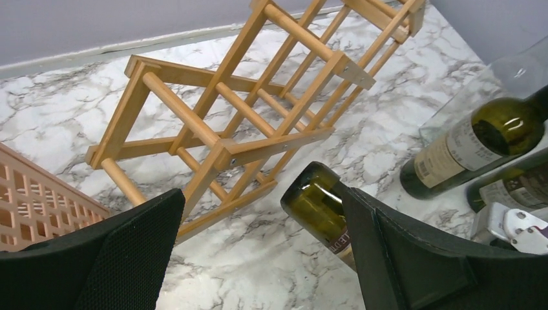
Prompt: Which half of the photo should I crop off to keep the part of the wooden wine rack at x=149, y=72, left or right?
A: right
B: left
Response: A

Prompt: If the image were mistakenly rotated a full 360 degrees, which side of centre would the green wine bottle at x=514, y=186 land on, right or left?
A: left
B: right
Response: B

